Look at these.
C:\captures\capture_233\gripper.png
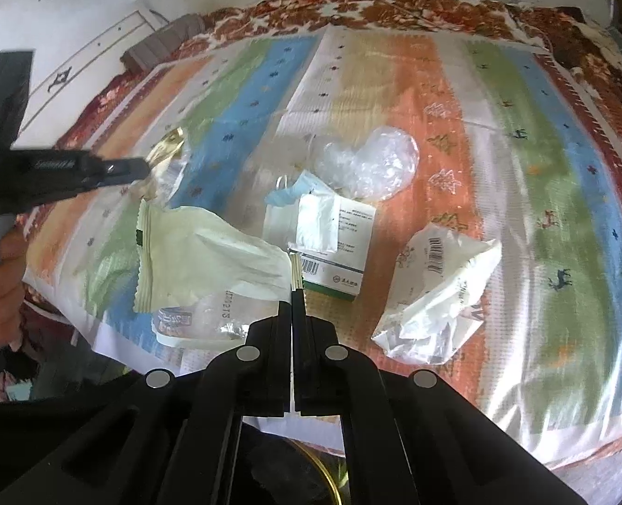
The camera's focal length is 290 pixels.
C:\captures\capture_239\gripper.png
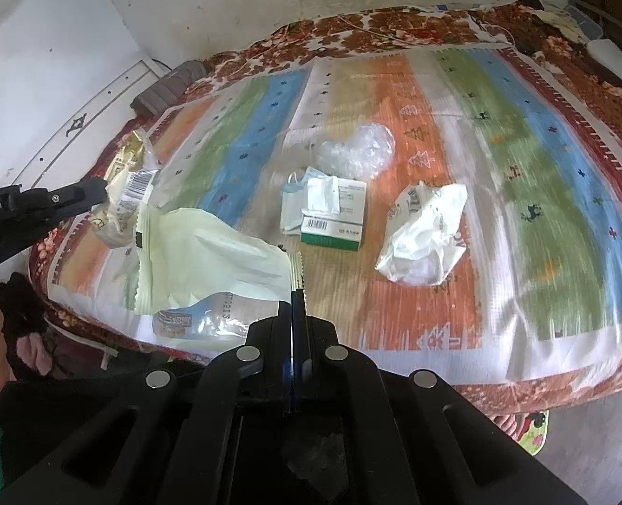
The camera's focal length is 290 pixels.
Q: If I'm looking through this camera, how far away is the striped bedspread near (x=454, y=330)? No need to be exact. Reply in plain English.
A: 252 mm or so.
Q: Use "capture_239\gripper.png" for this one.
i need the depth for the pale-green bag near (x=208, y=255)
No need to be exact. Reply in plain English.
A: 121 mm, roughly.
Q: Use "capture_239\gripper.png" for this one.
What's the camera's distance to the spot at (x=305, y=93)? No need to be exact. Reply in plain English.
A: Depth: 640 mm.
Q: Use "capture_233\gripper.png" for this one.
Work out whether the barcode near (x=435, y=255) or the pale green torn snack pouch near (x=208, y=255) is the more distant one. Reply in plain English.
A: Looks like the barcode.
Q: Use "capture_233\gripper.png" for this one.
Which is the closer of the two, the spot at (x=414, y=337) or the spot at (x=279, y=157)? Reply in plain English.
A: Should be the spot at (x=414, y=337).
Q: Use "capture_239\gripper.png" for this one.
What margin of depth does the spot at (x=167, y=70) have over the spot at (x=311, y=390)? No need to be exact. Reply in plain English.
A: Estimated 1147 mm.
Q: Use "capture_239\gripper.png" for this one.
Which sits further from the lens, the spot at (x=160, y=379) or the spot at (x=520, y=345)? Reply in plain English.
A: The spot at (x=520, y=345) is farther.
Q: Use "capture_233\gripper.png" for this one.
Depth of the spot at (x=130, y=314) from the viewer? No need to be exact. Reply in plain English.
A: Around 304 mm.
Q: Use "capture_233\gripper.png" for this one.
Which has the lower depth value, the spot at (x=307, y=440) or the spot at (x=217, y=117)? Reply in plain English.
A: That would be the spot at (x=307, y=440).
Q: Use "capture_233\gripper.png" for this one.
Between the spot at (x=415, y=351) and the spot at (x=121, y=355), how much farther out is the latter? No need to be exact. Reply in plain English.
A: Looks like 79 mm.
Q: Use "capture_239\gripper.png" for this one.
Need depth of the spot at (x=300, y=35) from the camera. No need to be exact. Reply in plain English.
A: About 945 mm from the camera.
